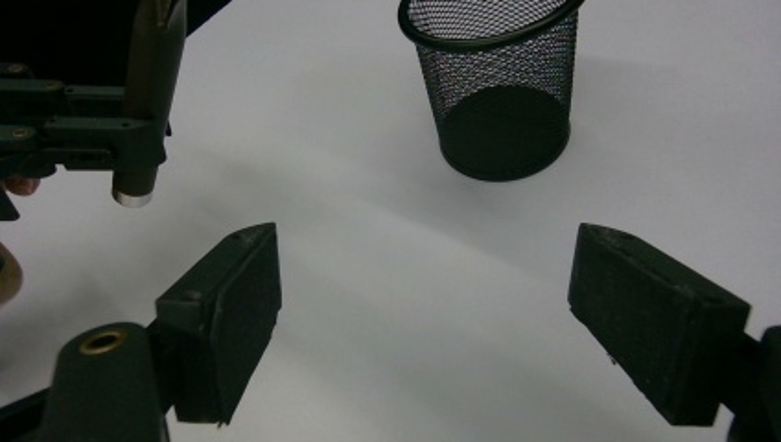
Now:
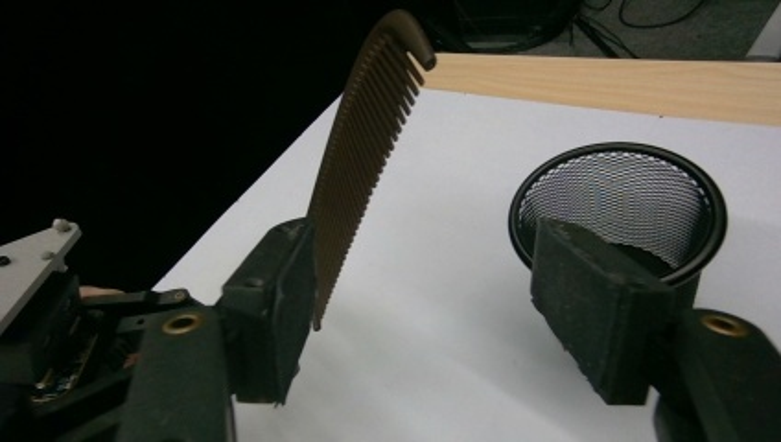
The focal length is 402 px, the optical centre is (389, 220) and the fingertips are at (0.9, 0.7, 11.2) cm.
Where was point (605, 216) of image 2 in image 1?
[500, 39]
